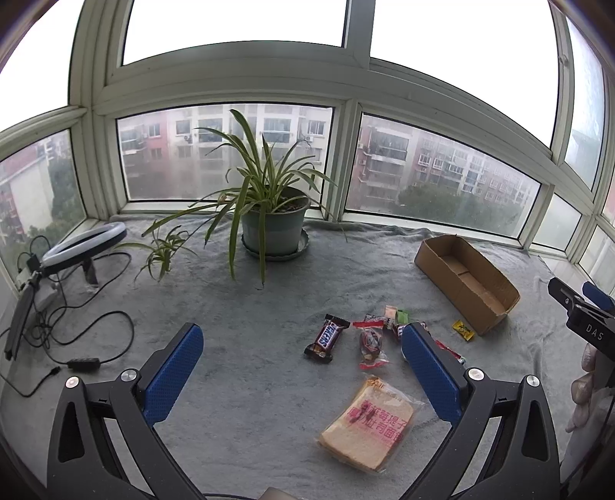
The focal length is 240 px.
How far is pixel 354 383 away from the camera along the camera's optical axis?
0.952 ft

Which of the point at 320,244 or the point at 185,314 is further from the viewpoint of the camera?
the point at 320,244

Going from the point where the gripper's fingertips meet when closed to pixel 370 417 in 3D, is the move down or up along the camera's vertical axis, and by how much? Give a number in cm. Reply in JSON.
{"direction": "down", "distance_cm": 15.4}

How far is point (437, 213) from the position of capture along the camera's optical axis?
0.672m

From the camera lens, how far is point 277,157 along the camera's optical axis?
0.572m

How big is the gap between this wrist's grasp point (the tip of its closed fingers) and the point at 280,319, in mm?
255

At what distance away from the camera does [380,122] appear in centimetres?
51.3

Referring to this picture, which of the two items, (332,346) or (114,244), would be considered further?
(114,244)

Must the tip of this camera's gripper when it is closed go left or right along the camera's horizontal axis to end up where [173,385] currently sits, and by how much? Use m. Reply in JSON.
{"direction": "left", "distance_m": 0.051}

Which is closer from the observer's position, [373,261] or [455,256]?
[373,261]

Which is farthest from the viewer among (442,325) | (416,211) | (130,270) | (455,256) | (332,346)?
(416,211)

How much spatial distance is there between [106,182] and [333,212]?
69.6 cm

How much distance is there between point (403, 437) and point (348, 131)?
0.581 m

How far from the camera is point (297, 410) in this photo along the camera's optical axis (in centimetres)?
25.4

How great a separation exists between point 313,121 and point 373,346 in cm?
50.8

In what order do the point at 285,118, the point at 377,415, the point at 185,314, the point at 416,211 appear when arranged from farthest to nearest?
the point at 416,211
the point at 285,118
the point at 185,314
the point at 377,415

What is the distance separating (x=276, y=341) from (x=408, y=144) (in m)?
0.580

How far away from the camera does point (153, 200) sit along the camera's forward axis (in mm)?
626

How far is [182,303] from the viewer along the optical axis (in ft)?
1.211

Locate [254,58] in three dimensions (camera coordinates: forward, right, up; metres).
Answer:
(0.362, -0.103, 0.416)

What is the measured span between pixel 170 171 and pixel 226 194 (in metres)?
0.316

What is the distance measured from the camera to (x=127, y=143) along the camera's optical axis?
0.507 metres

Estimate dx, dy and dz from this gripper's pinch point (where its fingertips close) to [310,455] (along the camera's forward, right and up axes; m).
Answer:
(0.074, 0.009, -0.200)

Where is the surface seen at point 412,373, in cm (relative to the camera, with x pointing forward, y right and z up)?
(30.2, 16.7, -18.0)

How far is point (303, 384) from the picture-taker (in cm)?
28.7

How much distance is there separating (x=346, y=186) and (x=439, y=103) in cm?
33.3

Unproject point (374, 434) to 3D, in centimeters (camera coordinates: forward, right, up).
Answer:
(20.4, 8.2, -20.3)
